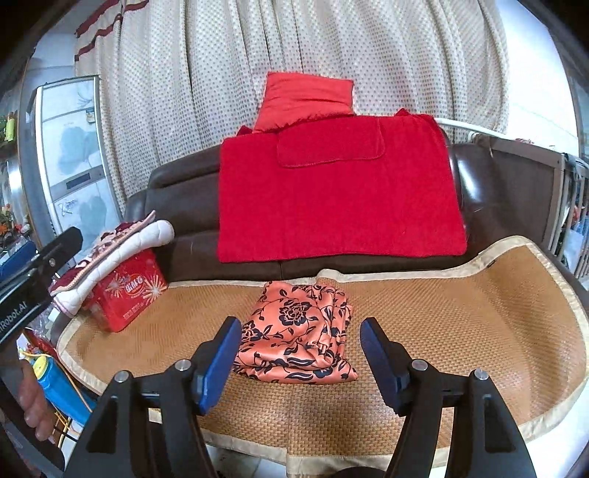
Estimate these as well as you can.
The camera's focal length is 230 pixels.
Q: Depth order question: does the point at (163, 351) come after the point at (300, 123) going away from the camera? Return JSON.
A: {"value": false}
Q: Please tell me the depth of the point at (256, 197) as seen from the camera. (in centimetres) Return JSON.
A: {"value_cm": 75.4}
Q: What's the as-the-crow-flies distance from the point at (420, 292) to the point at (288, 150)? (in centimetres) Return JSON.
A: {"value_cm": 62.0}
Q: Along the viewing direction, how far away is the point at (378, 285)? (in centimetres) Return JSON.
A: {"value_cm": 60.3}
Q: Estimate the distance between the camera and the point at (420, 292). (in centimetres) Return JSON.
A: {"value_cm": 54.3}
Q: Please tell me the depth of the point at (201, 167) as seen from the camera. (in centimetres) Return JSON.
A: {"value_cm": 82.6}
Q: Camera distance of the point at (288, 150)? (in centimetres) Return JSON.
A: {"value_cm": 72.7}
